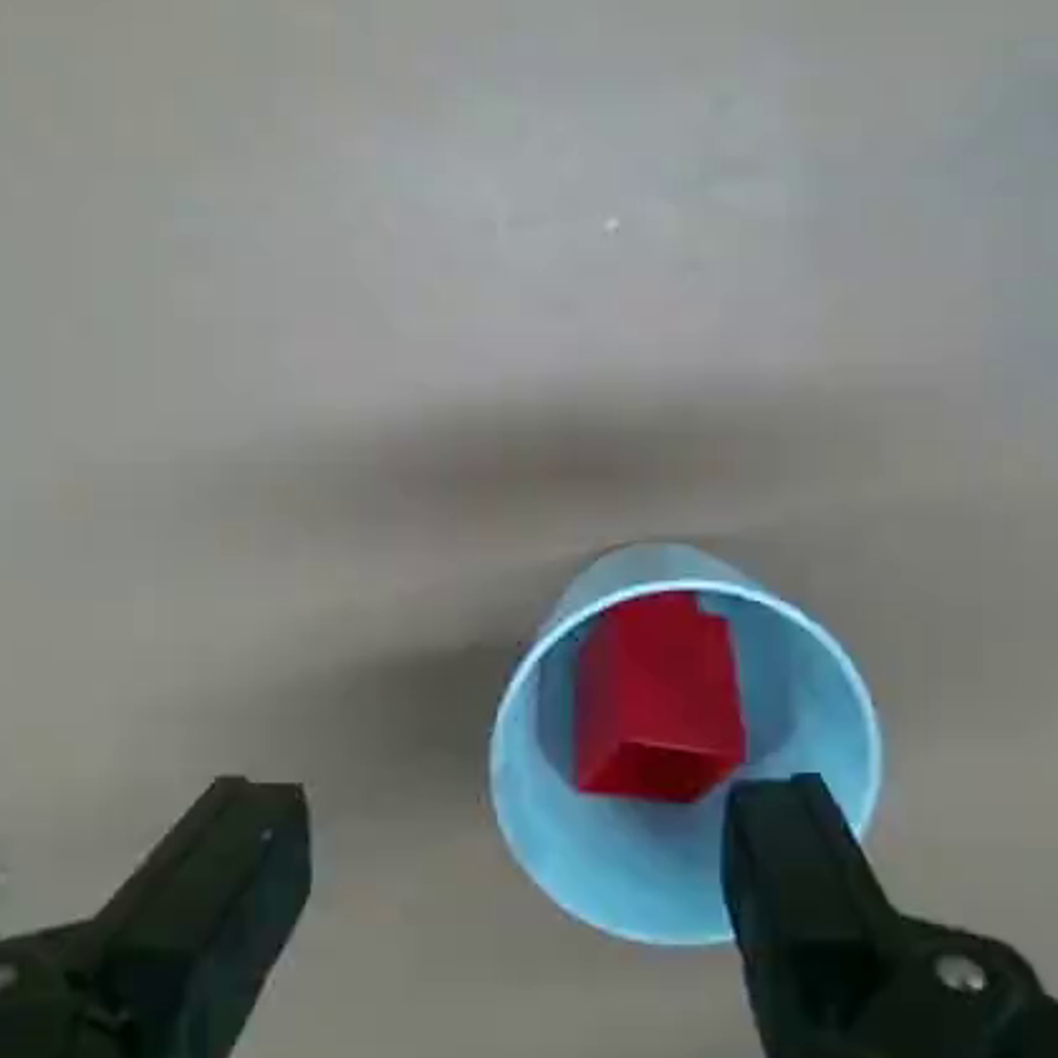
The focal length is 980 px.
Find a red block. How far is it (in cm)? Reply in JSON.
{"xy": [660, 731], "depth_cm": 21.6}
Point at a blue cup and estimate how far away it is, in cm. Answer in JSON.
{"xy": [632, 864], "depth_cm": 21.9}
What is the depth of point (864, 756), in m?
0.190
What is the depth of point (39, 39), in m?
0.246
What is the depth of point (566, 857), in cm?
21.2
